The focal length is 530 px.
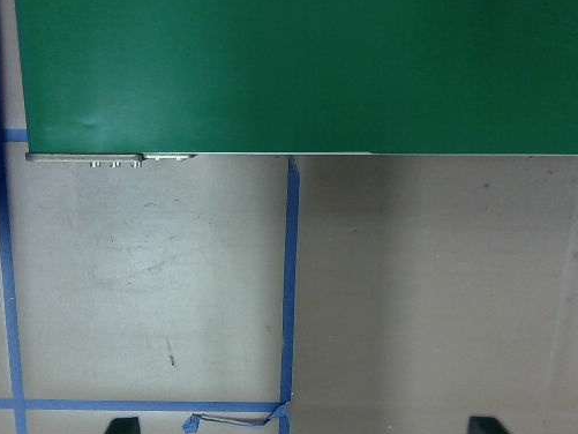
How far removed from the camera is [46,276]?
44.6 cm

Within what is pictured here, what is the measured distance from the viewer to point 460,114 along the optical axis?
36.6 centimetres

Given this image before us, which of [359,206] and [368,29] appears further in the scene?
[359,206]

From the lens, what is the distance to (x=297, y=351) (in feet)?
1.546

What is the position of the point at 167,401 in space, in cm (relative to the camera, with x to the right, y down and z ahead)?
(-10.9, 16.6, 47.3)

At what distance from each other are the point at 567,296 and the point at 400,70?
26.4cm

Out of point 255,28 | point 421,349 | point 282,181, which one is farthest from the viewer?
point 421,349

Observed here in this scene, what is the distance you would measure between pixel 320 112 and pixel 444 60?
0.288 feet

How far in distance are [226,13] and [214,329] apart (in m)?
0.258

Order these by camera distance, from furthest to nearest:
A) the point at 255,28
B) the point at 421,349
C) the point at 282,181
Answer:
the point at 421,349 → the point at 282,181 → the point at 255,28

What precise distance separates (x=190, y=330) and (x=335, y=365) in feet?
0.433

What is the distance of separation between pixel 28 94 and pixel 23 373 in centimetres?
25.5

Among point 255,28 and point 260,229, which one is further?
point 260,229

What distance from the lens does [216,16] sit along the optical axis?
346 millimetres

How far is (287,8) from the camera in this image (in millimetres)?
348

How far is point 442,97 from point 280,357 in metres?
0.255

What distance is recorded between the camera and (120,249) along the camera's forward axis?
445 millimetres

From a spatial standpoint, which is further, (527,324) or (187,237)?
(527,324)

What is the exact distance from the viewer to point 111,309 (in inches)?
17.90

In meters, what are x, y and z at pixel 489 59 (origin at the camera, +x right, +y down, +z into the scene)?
(0.132, -0.103, 0.361)

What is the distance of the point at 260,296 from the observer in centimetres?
46.0

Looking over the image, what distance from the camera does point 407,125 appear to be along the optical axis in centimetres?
36.5

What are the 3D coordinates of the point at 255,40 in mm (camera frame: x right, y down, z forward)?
(-22, -114, 350)
